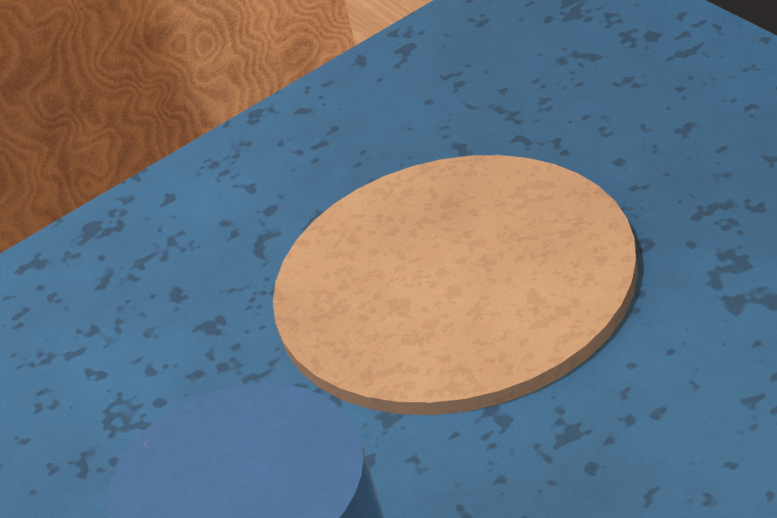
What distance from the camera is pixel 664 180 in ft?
1.573

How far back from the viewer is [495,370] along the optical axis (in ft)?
1.427

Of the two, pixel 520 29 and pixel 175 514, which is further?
pixel 520 29

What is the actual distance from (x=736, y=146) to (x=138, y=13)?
30.8 centimetres

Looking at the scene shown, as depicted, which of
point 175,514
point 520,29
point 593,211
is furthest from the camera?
point 520,29

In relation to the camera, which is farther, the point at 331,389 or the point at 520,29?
the point at 520,29

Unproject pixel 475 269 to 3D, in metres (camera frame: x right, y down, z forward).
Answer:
(0.021, 0.003, 0.462)

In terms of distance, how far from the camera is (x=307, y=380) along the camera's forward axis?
45.1 cm

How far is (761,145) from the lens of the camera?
1.583 ft

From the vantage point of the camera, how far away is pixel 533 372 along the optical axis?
43.2 cm

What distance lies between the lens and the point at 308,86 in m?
0.541

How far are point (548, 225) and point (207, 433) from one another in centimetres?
25.0

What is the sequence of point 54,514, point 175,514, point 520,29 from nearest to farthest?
point 175,514, point 54,514, point 520,29

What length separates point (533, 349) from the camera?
0.438 m

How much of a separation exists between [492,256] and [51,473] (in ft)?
0.377

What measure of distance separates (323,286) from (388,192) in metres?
0.036

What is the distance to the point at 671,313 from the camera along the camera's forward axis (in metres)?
0.444

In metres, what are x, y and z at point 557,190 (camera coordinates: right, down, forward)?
(0.041, -0.017, 0.478)

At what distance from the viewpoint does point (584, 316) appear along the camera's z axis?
44.3cm

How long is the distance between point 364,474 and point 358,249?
258mm

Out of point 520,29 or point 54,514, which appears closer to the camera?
point 54,514

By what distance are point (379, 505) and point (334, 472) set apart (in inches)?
0.42

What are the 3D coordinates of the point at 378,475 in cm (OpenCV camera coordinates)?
(-0.2, 4.7, 42.3)
